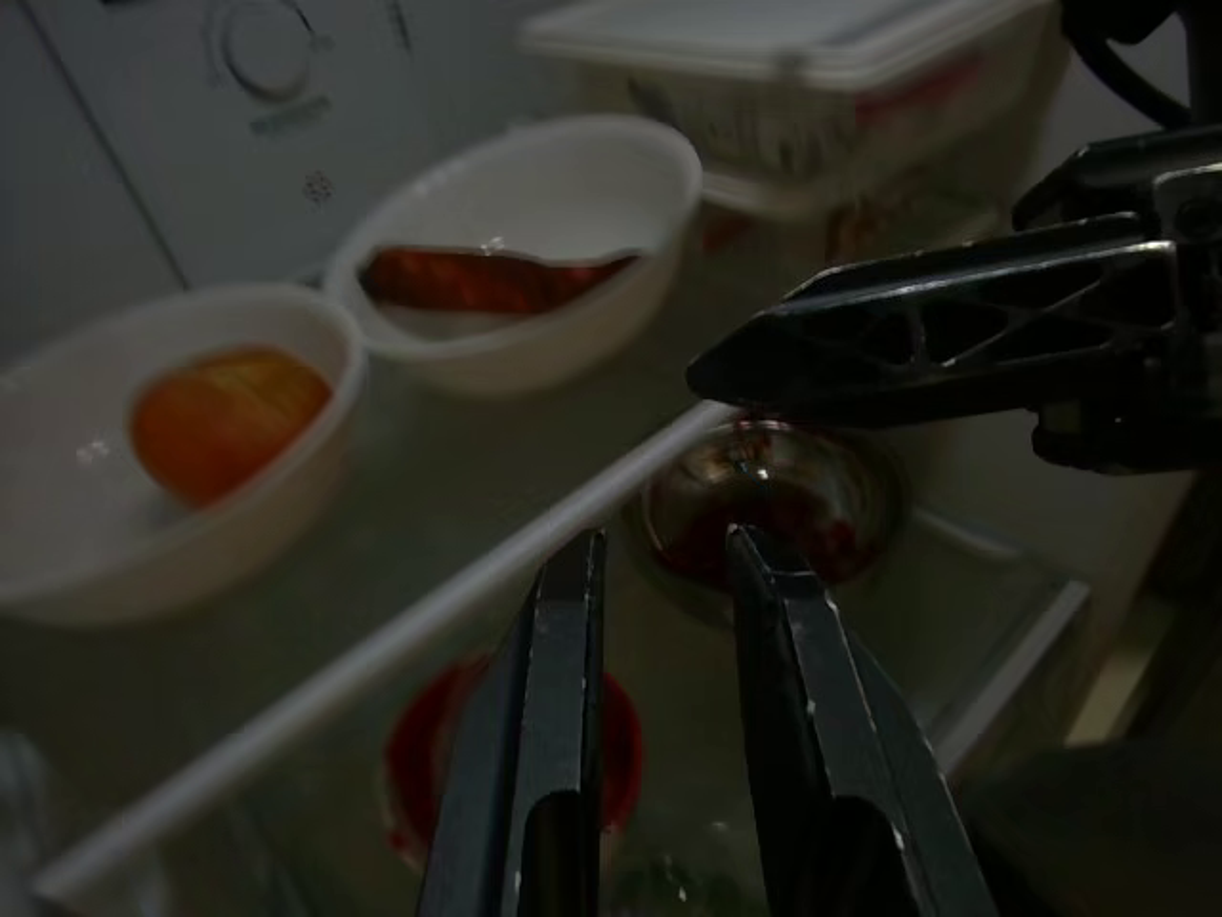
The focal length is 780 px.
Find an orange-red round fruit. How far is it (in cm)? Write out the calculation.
Position in the image: (210, 425)
Edge pixels: (150, 471), (291, 358)
Size in pixels = sqrt((291 - 150)^2 + (471 - 358)^2) = 181 px
Actual size: about 5.8 cm
Depth = focal length * actual size / size in pixels = 780 * 5.8 / 181 = 25.0 cm
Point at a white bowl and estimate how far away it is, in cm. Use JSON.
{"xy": [569, 190], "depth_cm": 35.9}
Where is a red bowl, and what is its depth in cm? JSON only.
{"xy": [413, 755], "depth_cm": 38.9}
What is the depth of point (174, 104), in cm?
36.9
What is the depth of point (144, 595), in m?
0.230
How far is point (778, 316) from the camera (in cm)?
13.4
